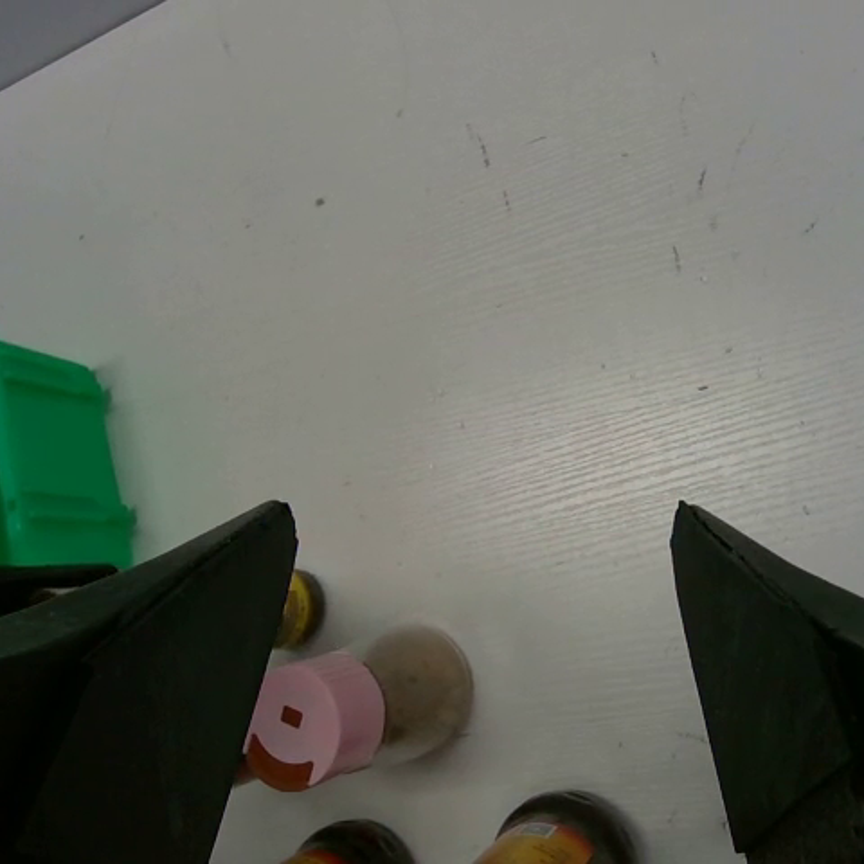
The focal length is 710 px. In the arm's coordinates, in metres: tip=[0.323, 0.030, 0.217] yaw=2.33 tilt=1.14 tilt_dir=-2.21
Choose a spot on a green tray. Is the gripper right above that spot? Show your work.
Green tray: pixel (26, 472)
Where the gripper would land: (650, 566)
Offset right in the picture: about -0.335 m
Offset up in the picture: about 0.051 m
Picture right, in the arm's axes = (cos(yaw), sin(yaw)) = (cos(2.33), sin(2.33)) = (-0.688, 0.725)
Picture up, in the arm's axes = (-sin(yaw), cos(yaw)) = (-0.725, -0.688)
Move = offset right * picture right + offset up * picture up = -0.335 * (-0.688, 0.725) + 0.051 * (-0.725, -0.688) = (0.194, -0.278) m
New position = tip + move = (0.323, 0.030) + (0.194, -0.278) = (0.517, -0.248) m
Distance to move = sqrt(0.194^2 + (-0.278)^2) = 0.339 m
Lined up (within 0.02 m)? 0.339 >= 0.02, so no
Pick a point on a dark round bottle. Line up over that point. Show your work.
Dark round bottle: pixel (557, 827)
Where the gripper would land: (650, 566)
Offset right in the picture: about -0.035 m
Offset up in the picture: about -0.108 m
Picture right, in the arm's axes = (cos(yaw), sin(yaw)) = (cos(2.33), sin(2.33)) = (-0.688, 0.725)
Picture up, in the arm's axes = (-sin(yaw), cos(yaw)) = (-0.725, -0.688)
Move = offset right * picture right + offset up * picture up = -0.035 * (-0.688, 0.725) + (-0.108) * (-0.725, -0.688) = (0.102, 0.049) m
New position = tip + move = (0.323, 0.030) + (0.102, 0.049) = (0.425, 0.079) m
Distance to move = sqrt(0.102^2 + 0.049^2) = 0.113 m
Lined up already (within 0.02 m)? 0.113 >= 0.02, so no
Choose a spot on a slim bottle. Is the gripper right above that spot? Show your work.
Slim bottle: pixel (386, 701)
Where the gripper would land: (650, 566)
Offset right in the picture: about -0.098 m
Offset up in the picture: about -0.058 m
Picture right, in the arm's axes = (cos(yaw), sin(yaw)) = (cos(2.33), sin(2.33)) = (-0.688, 0.725)
Picture up, in the arm's axes = (-sin(yaw), cos(yaw)) = (-0.725, -0.688)
Move = offset right * picture right + offset up * picture up = -0.098 * (-0.688, 0.725) + (-0.058) * (-0.725, -0.688) = (0.109, -0.031) m
New position = tip + move = (0.323, 0.030) + (0.109, -0.031) = (0.432, -0.001) m
Distance to move = sqrt(0.109^2 + (-0.031)^2) = 0.113 m
Lined up (within 0.02 m)? 0.113 >= 0.02, so no
